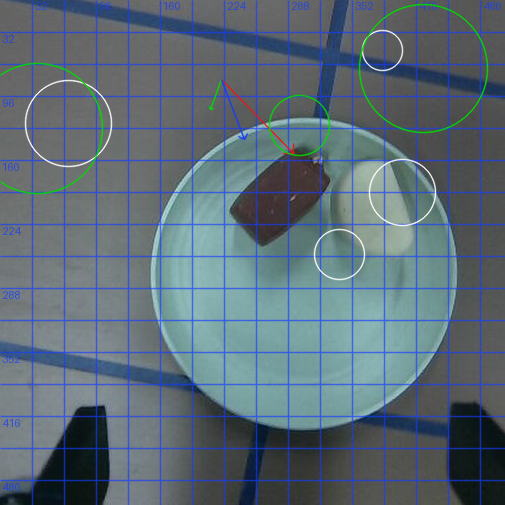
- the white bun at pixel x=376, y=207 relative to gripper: 7.9 cm to the right, then 4.3 cm up, then 19.5 cm forward
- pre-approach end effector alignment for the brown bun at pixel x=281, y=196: 1.9 cm to the right, then 5.1 cm up
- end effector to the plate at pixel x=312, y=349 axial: 22.0 cm
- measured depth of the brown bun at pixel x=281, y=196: 34.5 cm
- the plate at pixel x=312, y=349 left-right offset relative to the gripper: 4.4 cm to the right
